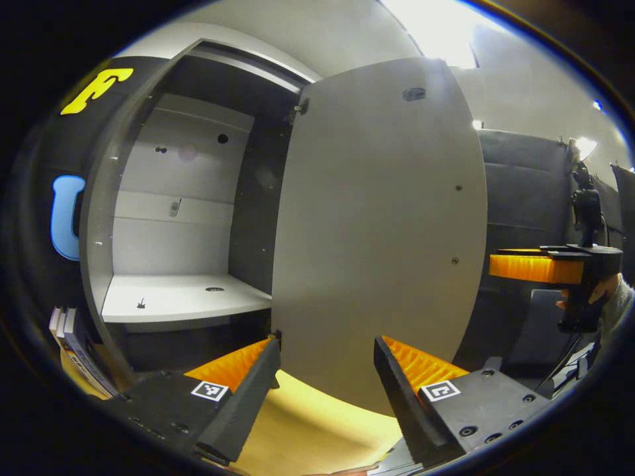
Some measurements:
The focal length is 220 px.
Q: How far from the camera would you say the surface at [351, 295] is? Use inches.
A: The depth is 11.6 in.
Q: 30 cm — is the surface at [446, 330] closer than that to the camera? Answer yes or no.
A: yes
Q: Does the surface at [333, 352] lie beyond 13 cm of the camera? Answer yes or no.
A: yes
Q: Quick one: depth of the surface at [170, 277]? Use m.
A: About 0.458 m.
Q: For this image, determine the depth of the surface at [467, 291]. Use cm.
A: About 18.9 cm.
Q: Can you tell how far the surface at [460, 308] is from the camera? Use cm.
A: About 19.2 cm from the camera.
